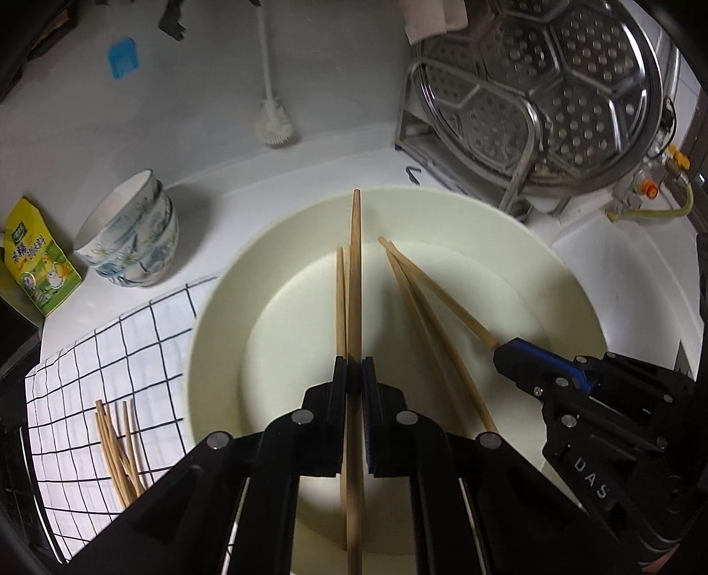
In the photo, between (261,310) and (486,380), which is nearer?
(486,380)

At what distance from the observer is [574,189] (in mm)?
178

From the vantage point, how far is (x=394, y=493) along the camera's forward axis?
0.143 metres

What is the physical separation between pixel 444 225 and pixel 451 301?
71 mm

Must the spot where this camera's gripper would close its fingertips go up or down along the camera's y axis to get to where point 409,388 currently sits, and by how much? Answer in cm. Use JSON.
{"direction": "down", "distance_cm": 3.0}

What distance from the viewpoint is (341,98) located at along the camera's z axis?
29.9 centimetres

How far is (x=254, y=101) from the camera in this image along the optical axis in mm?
250

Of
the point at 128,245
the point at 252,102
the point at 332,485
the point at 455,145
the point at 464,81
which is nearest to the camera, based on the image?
the point at 332,485

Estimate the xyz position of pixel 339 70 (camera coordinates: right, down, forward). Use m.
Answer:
(-0.018, -0.293, 0.259)

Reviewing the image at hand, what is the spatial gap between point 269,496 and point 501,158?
1.096 feet

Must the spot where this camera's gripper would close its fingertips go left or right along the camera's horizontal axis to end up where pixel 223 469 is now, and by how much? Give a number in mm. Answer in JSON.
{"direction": "left", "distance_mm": 34}

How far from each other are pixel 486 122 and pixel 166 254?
37.7 centimetres

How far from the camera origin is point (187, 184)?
29.0 cm

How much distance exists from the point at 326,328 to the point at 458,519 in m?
0.172

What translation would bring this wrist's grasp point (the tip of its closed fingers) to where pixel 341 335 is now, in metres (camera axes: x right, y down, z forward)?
(-0.008, -0.006, 0.068)

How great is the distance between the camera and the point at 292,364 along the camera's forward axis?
0.190 metres

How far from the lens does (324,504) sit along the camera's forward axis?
0.139 m

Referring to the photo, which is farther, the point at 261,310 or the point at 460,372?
the point at 261,310

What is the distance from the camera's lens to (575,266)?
27.8 cm

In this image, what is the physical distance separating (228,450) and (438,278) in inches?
8.31

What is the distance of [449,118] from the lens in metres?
0.274

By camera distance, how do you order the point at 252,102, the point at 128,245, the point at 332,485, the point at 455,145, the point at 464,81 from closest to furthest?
the point at 332,485 < the point at 128,245 < the point at 464,81 < the point at 252,102 < the point at 455,145

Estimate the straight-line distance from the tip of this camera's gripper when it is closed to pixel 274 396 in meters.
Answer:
0.081

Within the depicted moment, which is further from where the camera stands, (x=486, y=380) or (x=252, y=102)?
(x=252, y=102)

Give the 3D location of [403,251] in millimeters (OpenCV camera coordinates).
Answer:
(46, -42, 243)

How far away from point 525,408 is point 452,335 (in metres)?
0.090

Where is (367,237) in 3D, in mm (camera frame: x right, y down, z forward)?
(13, -53, 240)
